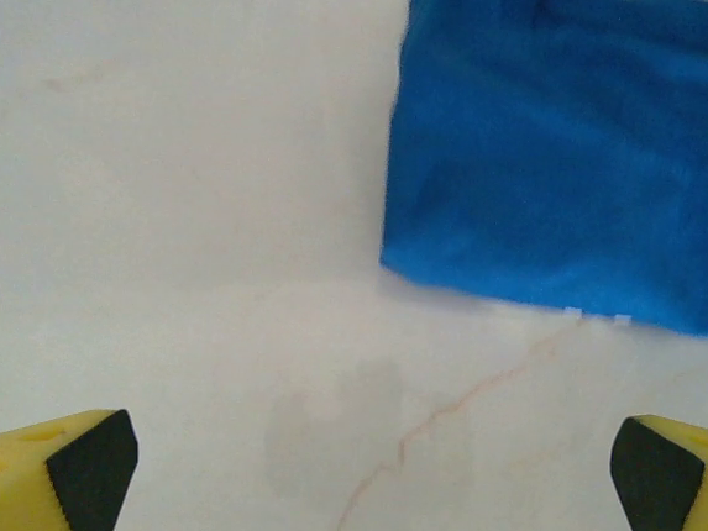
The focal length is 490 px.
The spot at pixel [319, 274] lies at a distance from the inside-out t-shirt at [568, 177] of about 0.116 m.
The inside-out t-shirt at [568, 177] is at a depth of 0.186 m.
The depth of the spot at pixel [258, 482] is 0.209 m.
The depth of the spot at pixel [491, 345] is 0.220 m.
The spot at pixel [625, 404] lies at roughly 0.212 m from the camera.
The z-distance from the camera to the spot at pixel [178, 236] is 0.236 m.
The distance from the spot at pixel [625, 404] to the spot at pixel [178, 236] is 0.221 m.
